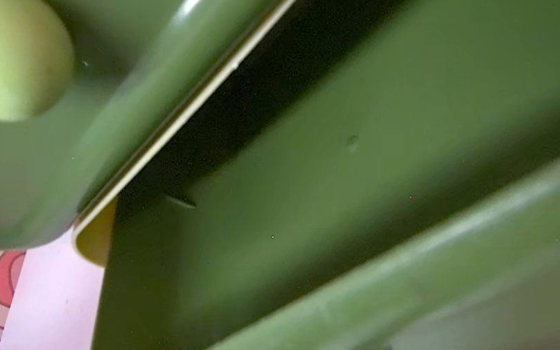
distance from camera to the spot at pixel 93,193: 5.6 inches
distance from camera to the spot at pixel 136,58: 4.1 inches
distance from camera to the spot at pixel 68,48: 3.6 inches
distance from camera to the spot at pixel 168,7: 3.8 inches
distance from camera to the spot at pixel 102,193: 5.6 inches
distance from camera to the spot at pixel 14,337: 21.0 inches
